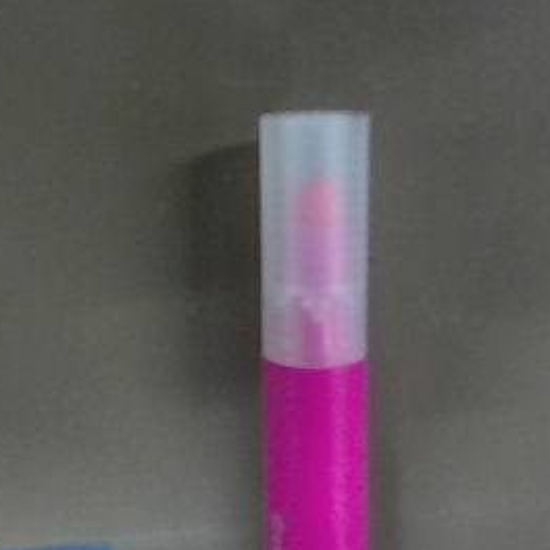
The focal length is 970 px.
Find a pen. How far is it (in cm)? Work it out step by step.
Position in the image: (311, 151)
Edges: (265, 469), (365, 469)
Apparent size = 365 - 265 = 100 px
Physical size ~ 1.5 cm
Depth = focal length * physical size / apparent size = 970 * 1.5 / 100 = 14.6 cm
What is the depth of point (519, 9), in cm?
14.6
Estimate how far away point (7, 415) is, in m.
0.16
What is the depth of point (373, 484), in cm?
16.3
